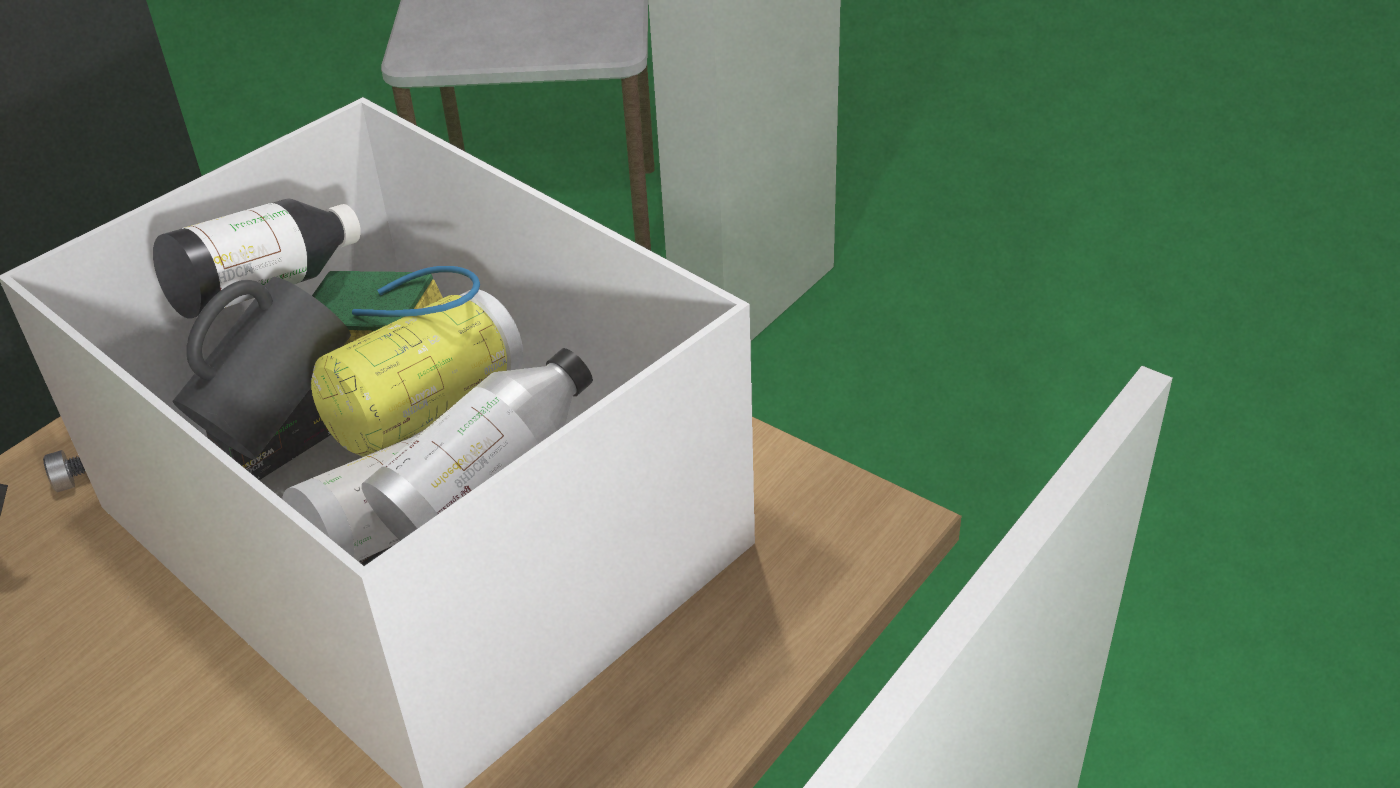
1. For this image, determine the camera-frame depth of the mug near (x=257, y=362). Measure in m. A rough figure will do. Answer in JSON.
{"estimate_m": 1.0}
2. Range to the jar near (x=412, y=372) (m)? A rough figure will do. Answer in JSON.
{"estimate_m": 1.0}
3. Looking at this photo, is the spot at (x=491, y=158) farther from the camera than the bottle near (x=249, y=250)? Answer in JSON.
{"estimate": true}
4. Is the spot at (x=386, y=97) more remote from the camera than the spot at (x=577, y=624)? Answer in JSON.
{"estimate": true}
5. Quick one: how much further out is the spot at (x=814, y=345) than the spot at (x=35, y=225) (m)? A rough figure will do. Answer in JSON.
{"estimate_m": 1.1}
